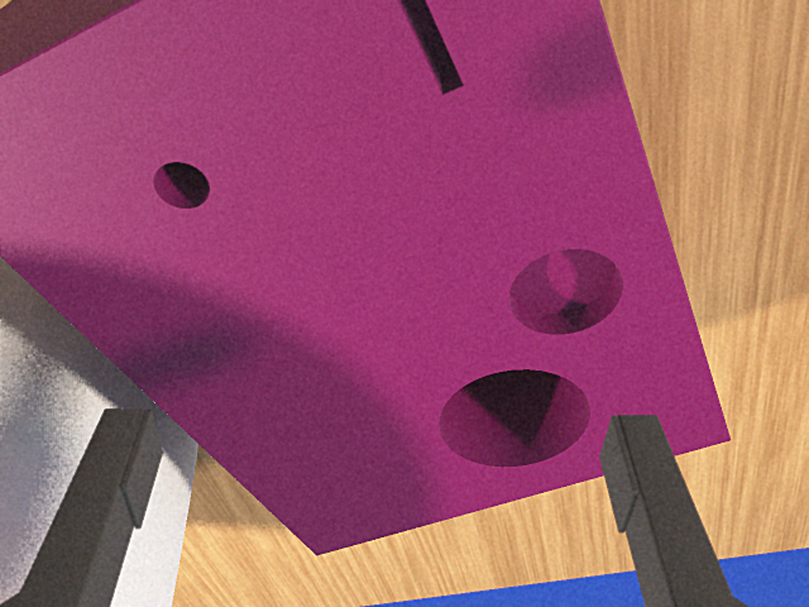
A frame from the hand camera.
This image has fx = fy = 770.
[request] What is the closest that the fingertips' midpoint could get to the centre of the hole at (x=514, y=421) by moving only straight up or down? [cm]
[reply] 8.1 centimeters
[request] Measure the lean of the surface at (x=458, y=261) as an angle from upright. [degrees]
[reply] 90 degrees
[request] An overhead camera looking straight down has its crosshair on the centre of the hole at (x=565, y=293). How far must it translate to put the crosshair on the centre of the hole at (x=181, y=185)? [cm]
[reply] 9.6 centimeters
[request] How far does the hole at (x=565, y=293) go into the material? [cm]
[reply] 0.8 centimeters
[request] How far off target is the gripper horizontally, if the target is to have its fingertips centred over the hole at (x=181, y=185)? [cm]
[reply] 4.6 centimeters
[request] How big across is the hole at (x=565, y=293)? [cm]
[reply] 2.9 centimeters
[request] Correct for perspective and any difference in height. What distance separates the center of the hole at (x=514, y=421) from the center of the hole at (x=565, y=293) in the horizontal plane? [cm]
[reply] 5.1 centimeters
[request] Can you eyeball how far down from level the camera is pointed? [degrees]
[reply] 48 degrees
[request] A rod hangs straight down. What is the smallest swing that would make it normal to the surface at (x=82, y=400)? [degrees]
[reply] 88 degrees
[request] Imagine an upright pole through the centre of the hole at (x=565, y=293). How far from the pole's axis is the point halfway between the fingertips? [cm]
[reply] 5.1 centimeters
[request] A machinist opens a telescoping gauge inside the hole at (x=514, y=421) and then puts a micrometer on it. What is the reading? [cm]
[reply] 4.5 centimeters
